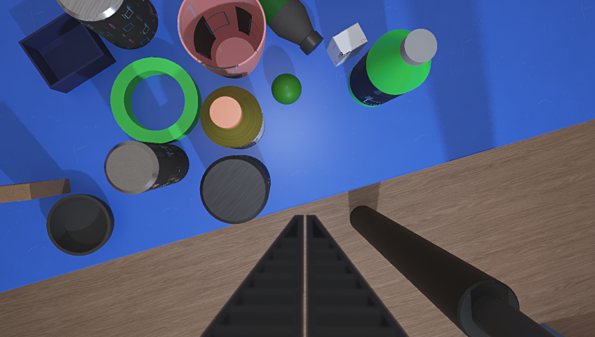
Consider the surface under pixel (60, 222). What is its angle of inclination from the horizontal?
~70 degrees
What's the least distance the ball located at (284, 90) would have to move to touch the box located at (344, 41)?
~6cm
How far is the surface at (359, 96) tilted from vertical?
~0 degrees
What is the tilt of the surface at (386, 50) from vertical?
~29 degrees
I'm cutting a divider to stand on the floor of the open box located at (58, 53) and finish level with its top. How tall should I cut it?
~3cm
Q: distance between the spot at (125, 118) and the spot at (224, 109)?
~18cm
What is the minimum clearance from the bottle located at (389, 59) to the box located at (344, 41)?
~1cm
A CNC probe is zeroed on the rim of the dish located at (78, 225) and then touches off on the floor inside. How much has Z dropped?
~2cm
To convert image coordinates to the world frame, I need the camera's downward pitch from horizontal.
~86 degrees
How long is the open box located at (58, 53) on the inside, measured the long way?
~7cm
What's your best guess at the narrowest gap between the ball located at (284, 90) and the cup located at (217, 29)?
~3cm
